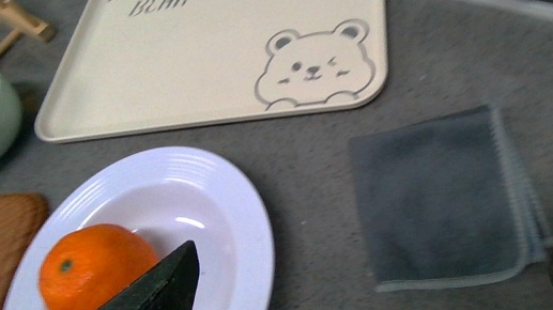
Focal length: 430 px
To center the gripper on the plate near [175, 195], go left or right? left
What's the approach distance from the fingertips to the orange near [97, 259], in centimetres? around 13.7 cm
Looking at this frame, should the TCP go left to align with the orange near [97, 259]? yes
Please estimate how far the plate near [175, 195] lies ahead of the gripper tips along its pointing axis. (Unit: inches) around 8.5 in
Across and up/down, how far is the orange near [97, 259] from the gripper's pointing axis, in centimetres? 16.7 cm to the left, 13.4 cm down
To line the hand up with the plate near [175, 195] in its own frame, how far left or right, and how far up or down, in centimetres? 13.9 cm to the left, 13.6 cm down
